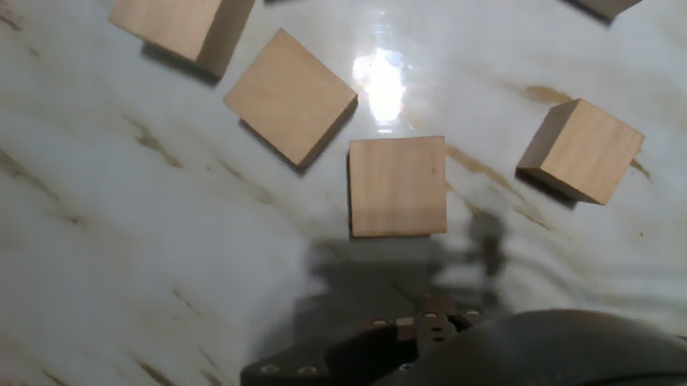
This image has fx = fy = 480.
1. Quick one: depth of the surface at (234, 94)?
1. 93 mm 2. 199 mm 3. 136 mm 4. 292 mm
4
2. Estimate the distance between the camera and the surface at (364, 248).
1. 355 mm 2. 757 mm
1
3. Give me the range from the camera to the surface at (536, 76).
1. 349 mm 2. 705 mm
1
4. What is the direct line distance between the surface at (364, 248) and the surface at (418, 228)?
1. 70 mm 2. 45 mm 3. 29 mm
1
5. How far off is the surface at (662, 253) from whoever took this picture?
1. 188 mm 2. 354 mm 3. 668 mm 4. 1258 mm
2
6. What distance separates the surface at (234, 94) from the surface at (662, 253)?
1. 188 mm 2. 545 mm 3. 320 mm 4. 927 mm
3
